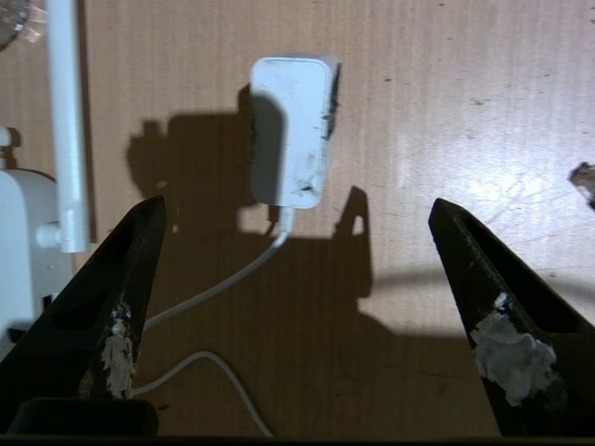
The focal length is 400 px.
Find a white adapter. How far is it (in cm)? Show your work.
Pixel: (292, 78)
Opposite edges: (285, 207), (296, 54)
Apparent span = √((296 - 285)² + (207 - 54)²) = 153 px
True span ≈ 5.8 cm
Distance from the camera = focal length · true span / apparent span = 400 · 5.8 / 153 = 15.2 cm
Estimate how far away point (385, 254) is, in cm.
21.4
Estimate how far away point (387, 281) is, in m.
0.215
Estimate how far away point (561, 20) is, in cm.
18.7
